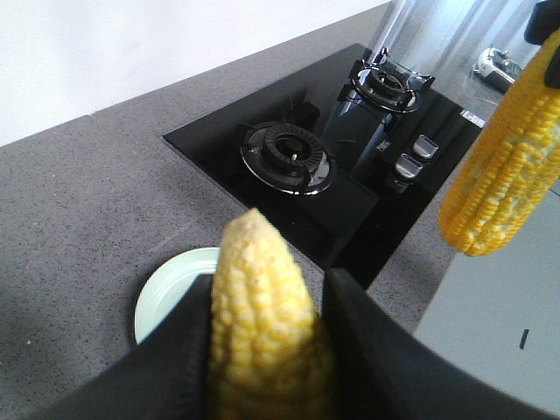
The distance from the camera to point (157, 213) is 609mm.
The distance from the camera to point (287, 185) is 708mm.
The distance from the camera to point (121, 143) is 680mm.
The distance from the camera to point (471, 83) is 1248mm.
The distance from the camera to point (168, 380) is 70mm.
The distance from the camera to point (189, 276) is 548mm.
